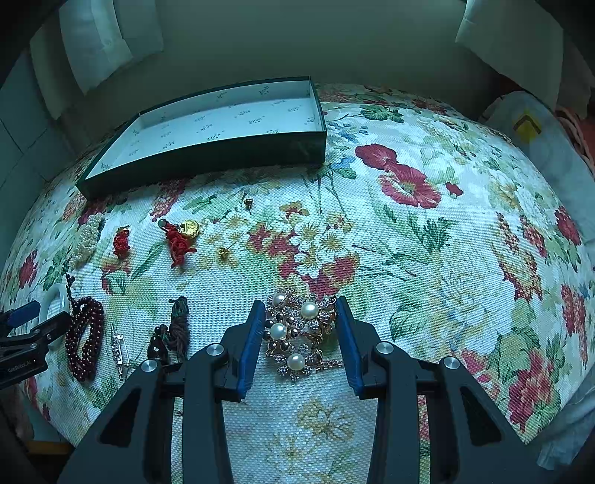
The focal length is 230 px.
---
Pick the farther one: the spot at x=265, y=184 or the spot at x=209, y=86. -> spot at x=209, y=86
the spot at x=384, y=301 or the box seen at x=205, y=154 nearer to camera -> spot at x=384, y=301
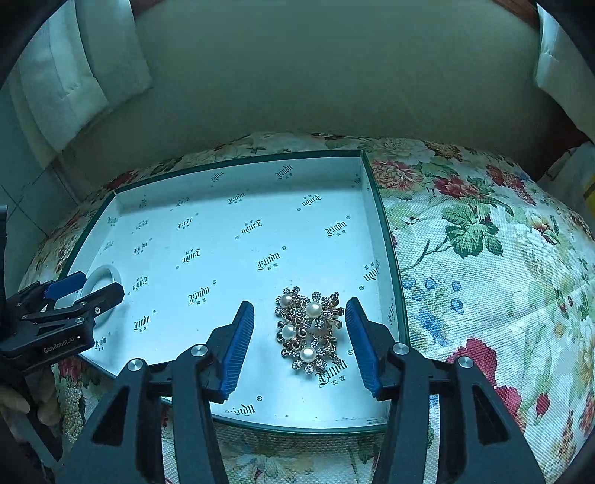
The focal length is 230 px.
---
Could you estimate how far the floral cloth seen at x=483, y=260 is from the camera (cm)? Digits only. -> 14.4
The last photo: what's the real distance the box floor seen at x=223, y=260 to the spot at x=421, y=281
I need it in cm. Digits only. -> 15.1
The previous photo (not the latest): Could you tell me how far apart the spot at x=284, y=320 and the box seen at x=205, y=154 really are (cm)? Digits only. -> 16.5
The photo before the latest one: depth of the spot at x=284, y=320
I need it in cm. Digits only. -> 12.2
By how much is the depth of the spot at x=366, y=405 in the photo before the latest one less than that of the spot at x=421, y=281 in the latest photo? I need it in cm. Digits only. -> 4.5
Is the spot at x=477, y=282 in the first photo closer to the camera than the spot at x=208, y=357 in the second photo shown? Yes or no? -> No
